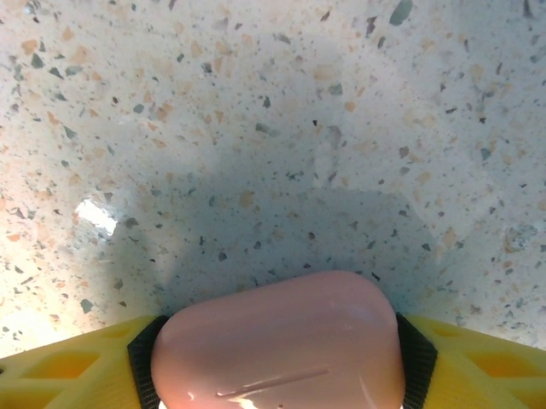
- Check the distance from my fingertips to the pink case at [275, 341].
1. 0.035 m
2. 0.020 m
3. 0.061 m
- 2. 0.020 m
